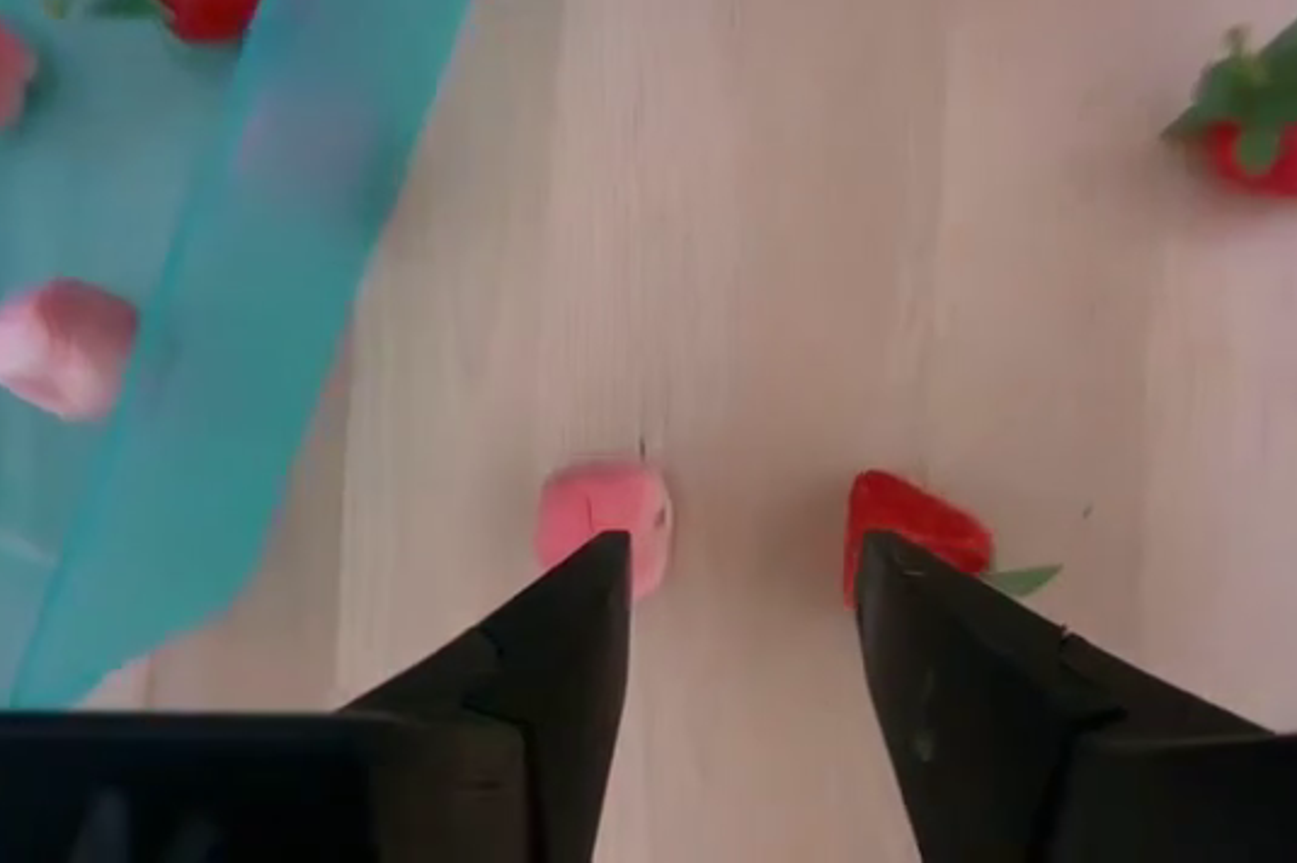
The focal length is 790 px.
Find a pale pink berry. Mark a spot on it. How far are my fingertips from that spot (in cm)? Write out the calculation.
Where the fingertips would meet: at (748, 571), depth ≈ 11.0 cm
Pale pink berry: at (56, 333), depth ≈ 17.5 cm
Ahead = object depth - fingertip depth = 17.5 - 11.0 = 6.5 cm
Right of the fingertips ≈ -15.0 cm
Down from the fingertips ≈ -4.2 cm
Distance = sqrt(ahead^2 + right^2 + down^2) = sqrt(6.5^2 + (-15.0)^2 + (-4.2)^2) = 16.9 cm
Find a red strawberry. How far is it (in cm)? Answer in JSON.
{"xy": [1290, 119], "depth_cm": 15.5}
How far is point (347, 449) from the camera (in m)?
0.196
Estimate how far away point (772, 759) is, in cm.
18.4
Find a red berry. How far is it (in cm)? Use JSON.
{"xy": [893, 507], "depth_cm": 16.7}
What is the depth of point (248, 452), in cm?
17.1
